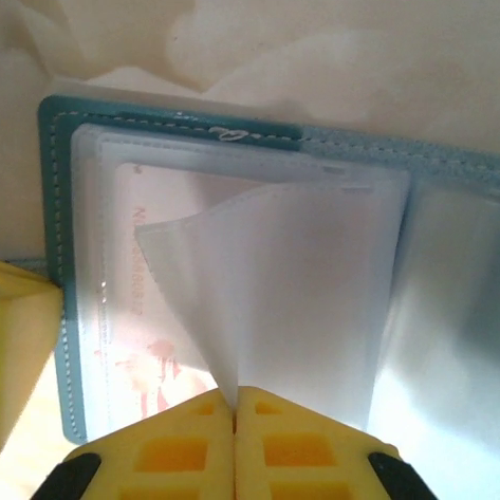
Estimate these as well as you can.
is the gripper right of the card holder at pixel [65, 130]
yes
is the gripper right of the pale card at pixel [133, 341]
yes
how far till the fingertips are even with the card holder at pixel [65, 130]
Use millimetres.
29 millimetres
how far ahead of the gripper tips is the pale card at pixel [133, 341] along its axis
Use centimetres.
2.2 centimetres
